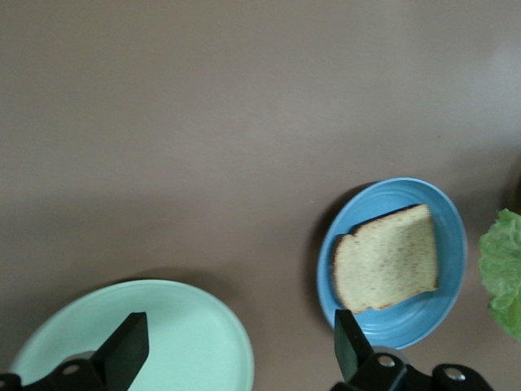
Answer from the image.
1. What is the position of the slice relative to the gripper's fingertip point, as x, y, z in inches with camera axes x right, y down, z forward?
[5.8, 0.4, 7.5]
